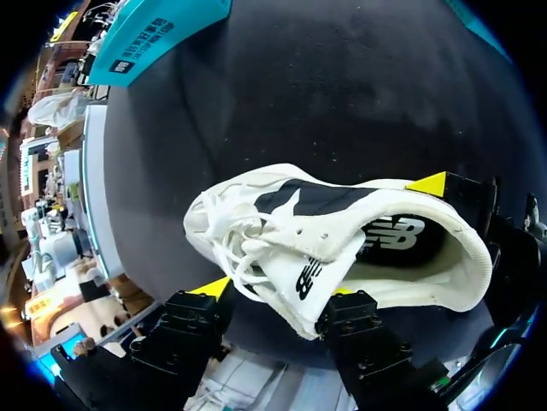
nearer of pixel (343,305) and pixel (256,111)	pixel (343,305)
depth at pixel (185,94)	221 mm
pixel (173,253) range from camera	312 mm
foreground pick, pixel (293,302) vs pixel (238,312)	pixel (293,302)
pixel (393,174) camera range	149 mm
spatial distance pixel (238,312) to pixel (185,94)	378 mm
